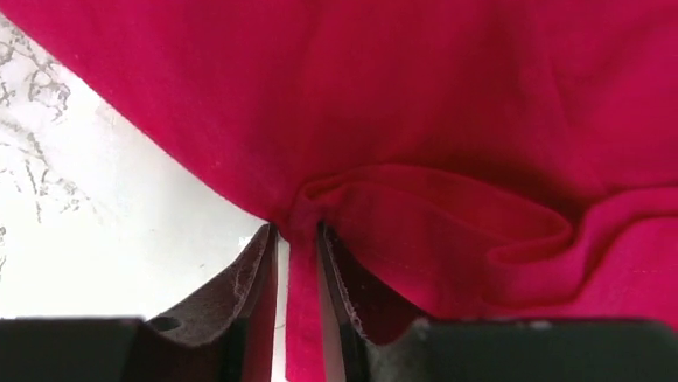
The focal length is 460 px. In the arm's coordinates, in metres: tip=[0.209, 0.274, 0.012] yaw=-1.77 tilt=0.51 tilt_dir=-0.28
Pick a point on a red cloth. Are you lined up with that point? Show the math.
Red cloth: at (435, 73)
Spot straight below the gripper: (296, 236)
Error right in the image ~ 0.038 m
Error up in the image ~ 0.053 m
Image right, in the arm's axes = (cos(yaw), sin(yaw)) = (cos(-1.77), sin(-1.77)) = (-0.198, -0.980)
Image up, in the arm's axes = (-sin(yaw), cos(yaw)) = (0.980, -0.198)
Move = error right * image right + error up * image up = 0.038 * (-0.198, -0.980) + 0.053 * (0.980, -0.198) = (0.044, -0.048) m
Goal = tip + move = (0.209, 0.274) + (0.044, -0.048) = (0.253, 0.226) m
Distance to move = sqrt(0.044**2 + (-0.048)**2) = 0.065 m
Lined up (within 0.02 m)? 0.065 >= 0.02, so no
